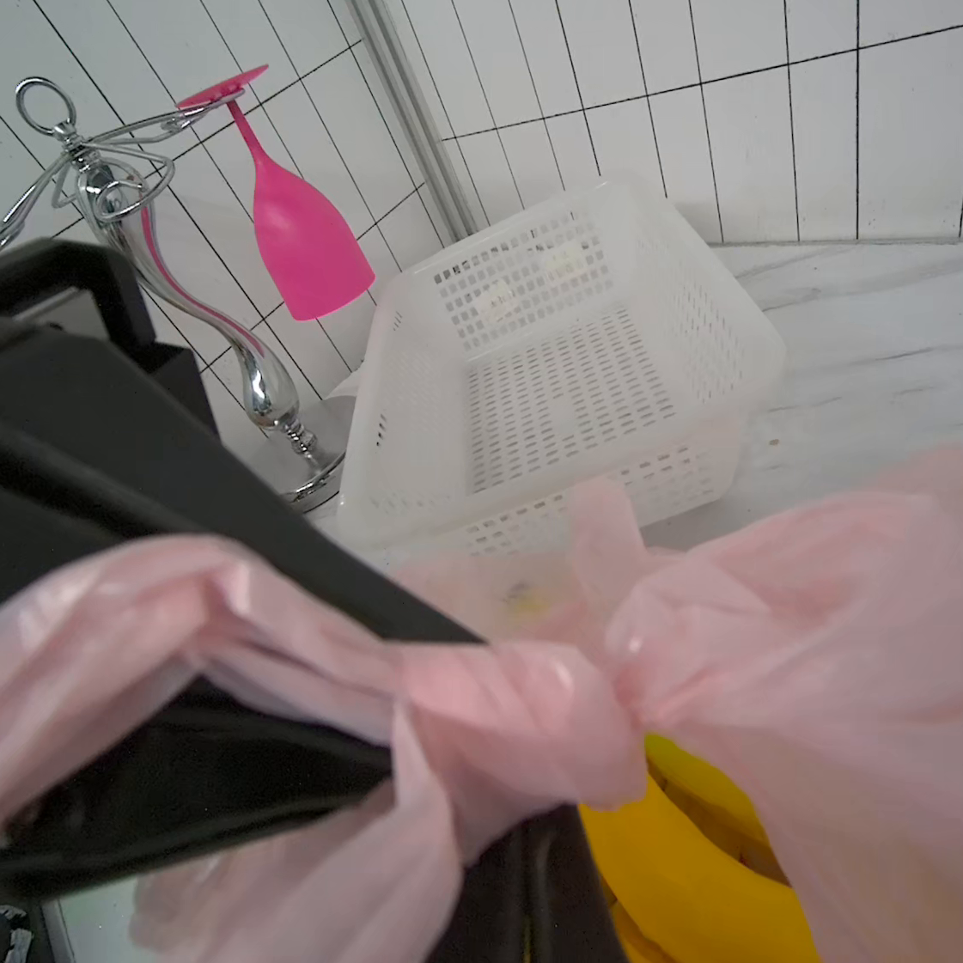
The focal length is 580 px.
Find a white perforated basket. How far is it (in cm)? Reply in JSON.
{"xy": [563, 366], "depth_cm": 55.9}
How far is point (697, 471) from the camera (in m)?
0.338
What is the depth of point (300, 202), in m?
0.476
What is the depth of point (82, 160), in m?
0.419
